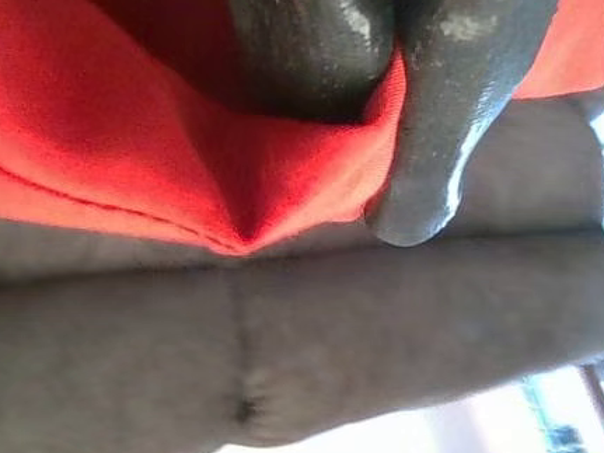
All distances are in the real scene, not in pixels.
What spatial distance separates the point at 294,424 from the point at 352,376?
9.0 centimetres

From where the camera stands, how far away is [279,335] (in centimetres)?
64.1

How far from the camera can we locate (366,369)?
655 millimetres

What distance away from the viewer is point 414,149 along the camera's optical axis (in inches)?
2.62

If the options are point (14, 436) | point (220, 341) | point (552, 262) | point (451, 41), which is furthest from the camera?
point (552, 262)

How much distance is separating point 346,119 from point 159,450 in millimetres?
594

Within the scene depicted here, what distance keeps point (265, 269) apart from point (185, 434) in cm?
20.3

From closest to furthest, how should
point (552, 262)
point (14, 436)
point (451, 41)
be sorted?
point (451, 41) → point (14, 436) → point (552, 262)

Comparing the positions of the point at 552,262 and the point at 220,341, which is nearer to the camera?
the point at 220,341

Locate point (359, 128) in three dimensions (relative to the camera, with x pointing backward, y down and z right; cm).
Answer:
(-6.1, -1.1, 0.6)

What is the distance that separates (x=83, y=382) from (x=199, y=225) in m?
0.533

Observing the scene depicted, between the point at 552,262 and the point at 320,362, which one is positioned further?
the point at 552,262

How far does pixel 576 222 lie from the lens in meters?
0.873

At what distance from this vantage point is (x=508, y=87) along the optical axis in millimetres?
62

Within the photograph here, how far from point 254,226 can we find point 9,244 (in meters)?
0.564

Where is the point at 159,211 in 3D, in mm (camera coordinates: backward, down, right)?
(-61, -2, -16)

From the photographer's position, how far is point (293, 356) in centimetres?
64.2

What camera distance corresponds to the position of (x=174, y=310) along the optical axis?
58.9 cm

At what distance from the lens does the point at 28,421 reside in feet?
1.679

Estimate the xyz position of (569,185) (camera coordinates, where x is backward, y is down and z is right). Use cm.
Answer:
(-86.0, -6.4, 42.2)

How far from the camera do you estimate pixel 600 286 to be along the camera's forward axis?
2.763 feet

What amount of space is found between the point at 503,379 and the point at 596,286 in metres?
0.219

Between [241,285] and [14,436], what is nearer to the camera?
[14,436]
